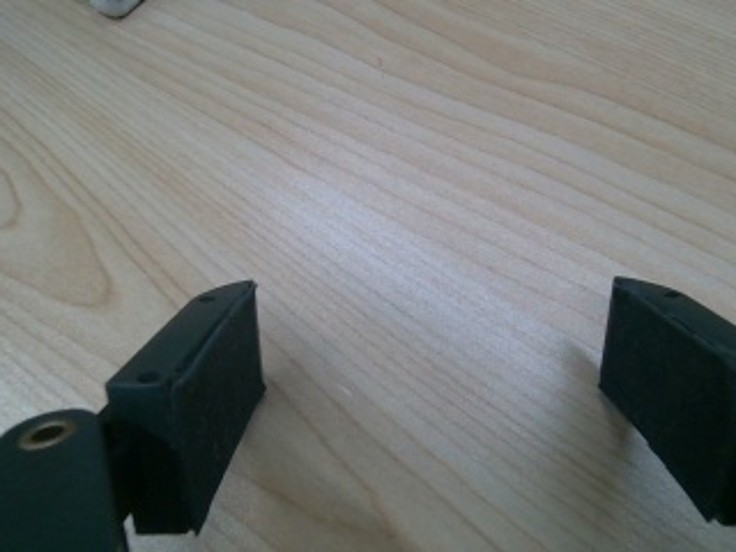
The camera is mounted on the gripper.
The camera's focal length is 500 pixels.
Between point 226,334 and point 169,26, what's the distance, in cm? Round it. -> about 13 centimetres
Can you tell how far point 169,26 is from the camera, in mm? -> about 165 millimetres
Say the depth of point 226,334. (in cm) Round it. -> about 8 centimetres
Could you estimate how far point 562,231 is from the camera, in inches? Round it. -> about 5 inches
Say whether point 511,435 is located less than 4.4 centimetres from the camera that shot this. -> no
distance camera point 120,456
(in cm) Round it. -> about 6 centimetres
